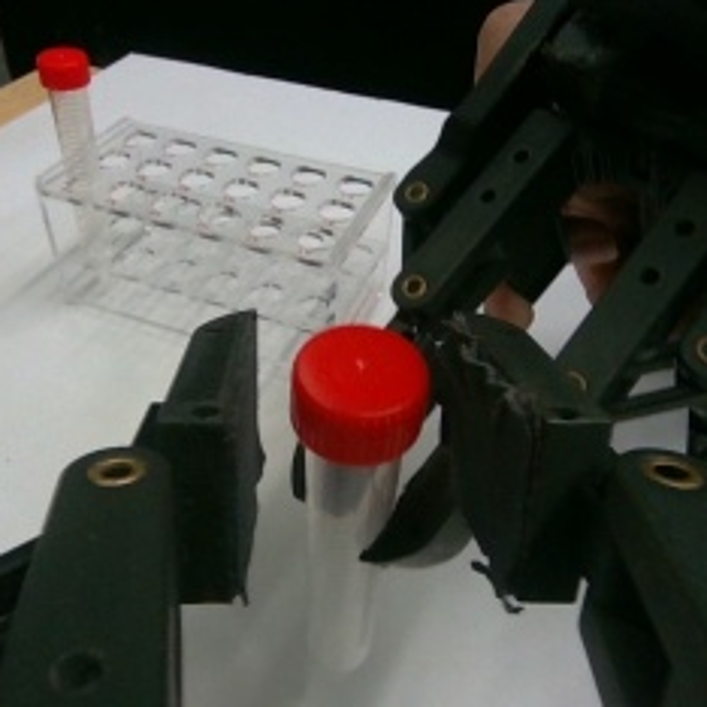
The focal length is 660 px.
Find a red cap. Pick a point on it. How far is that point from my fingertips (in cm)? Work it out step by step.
Where the fingertips would meet: at (348, 388), depth ≈ 11.4 cm
Red cap: at (361, 382), depth ≈ 9.8 cm
Ahead = object depth - fingertip depth = 9.8 - 11.4 = -1.6 cm
Right of the fingertips ≈ 0.1 cm
Down from the fingertips ≈ -0.2 cm
Total distance = √(ahead² + right² + down²) = √((-1.6)² + 0.1² + (-0.2)²) = 1.6 cm
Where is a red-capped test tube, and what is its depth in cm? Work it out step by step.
Location: (64, 67)
Opposite edges: (61, 46), (73, 187)
Span in pixels = √((73 - 61)² + (187 - 46)²) = 142 px
Actual span ≈ 6.2 cm
Distance = focal length × actual span / span in pixels = 660 × 6.2 / 142 = 28.8 cm
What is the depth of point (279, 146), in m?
0.487
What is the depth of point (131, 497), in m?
0.067
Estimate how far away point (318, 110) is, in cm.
53.5
